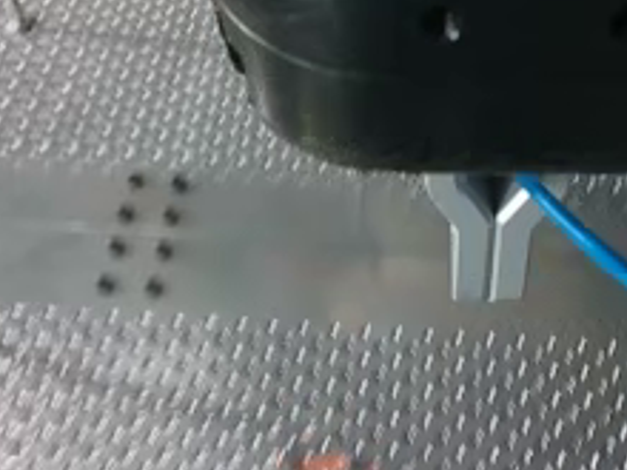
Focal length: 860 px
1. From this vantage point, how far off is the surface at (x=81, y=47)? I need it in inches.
28.4 in
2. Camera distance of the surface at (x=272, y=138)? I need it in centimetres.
65.9 cm
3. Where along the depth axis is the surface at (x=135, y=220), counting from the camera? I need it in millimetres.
616 mm
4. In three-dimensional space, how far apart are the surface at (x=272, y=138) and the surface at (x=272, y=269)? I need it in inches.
4.7 in
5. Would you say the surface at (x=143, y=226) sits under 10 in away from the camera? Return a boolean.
false
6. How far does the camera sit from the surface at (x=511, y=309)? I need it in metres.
0.564 m
